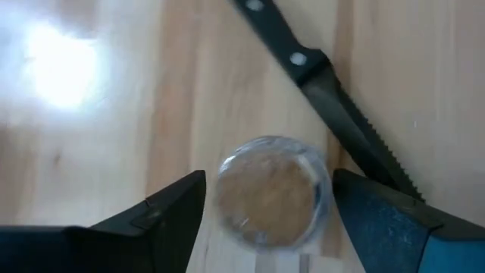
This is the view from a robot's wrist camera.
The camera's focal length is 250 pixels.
[INFO] camera-to-knife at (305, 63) distance: 0.12 metres.
[INFO] shift to point the fingers at the knife: Right: 0.02 metres and up: 0.05 metres.
